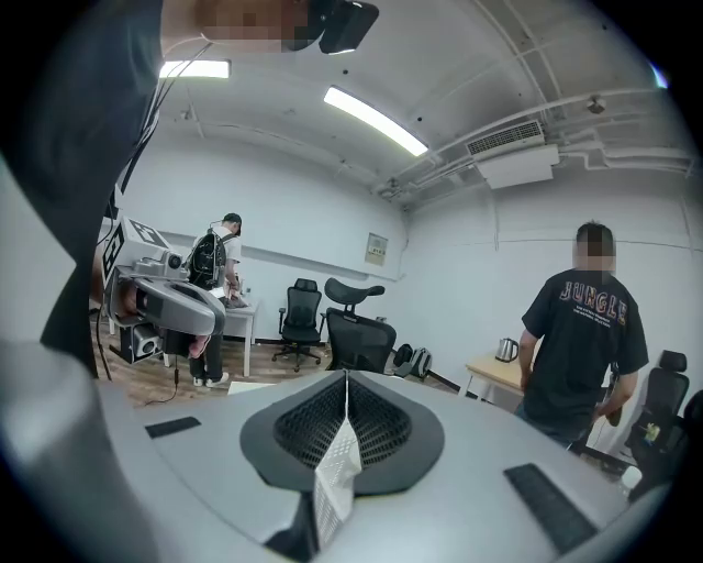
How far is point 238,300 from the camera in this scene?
1.575m

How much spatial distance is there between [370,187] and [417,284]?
2.104 meters

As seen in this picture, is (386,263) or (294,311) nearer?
(294,311)

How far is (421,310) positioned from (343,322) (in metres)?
2.296

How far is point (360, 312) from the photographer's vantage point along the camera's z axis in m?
3.215

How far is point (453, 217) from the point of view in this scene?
248.4cm

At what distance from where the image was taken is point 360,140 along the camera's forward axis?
202.2 centimetres

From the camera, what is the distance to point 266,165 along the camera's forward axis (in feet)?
6.982

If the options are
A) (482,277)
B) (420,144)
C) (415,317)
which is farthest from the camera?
(415,317)

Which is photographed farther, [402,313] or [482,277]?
[402,313]

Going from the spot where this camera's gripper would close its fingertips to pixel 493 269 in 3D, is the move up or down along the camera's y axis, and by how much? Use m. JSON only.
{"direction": "up", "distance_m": 0.303}

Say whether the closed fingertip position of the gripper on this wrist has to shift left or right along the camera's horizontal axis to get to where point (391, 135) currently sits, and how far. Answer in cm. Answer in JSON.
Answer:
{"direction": "right", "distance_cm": 49.1}

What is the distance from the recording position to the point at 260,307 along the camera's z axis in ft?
7.988

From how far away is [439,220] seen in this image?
2.722 metres

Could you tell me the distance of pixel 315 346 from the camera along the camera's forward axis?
2856 millimetres

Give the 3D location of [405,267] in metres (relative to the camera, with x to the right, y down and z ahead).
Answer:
(1.217, -0.423, 3.352)

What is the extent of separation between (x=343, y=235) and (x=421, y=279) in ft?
5.440

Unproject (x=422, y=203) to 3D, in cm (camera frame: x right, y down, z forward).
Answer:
(152.7, -172.0, 301.9)

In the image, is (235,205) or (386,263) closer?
(235,205)

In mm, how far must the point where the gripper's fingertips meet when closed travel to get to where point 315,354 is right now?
2694

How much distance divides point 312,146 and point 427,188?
2263mm

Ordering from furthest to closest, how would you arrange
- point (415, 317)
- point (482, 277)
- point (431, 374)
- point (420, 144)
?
point (415, 317), point (431, 374), point (482, 277), point (420, 144)

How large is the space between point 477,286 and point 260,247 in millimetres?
3230

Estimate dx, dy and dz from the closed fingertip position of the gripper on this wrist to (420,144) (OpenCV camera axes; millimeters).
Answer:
(821, -1666, 1330)

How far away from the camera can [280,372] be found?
186.3 cm

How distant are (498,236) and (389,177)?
6.256ft

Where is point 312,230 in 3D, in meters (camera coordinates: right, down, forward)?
(-0.575, -0.939, 2.592)
